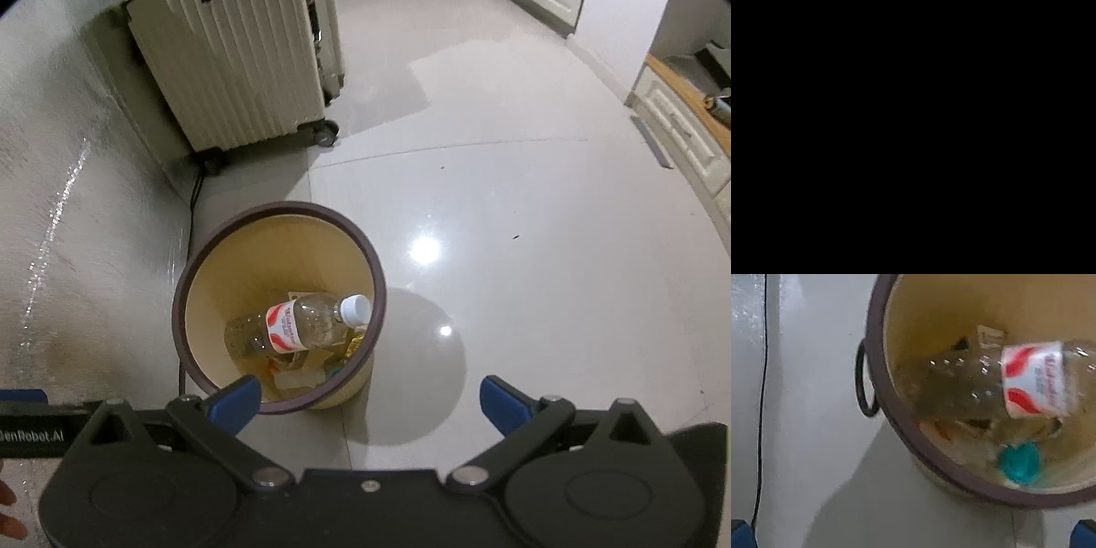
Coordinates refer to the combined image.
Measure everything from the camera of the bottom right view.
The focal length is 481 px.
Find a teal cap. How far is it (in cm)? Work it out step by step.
Position in the image: (1019, 463)
Edge pixels: (999, 469), (1041, 461)
Apparent size = √((1041 - 999)² + (469 - 461)²) = 43 px
True size ≈ 4.7 cm
Depth = focal length · true size / apparent size = 481 · 4.7 / 43 = 52.6 cm
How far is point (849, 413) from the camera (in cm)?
57.3
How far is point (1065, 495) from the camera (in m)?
0.30
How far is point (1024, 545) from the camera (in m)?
0.54
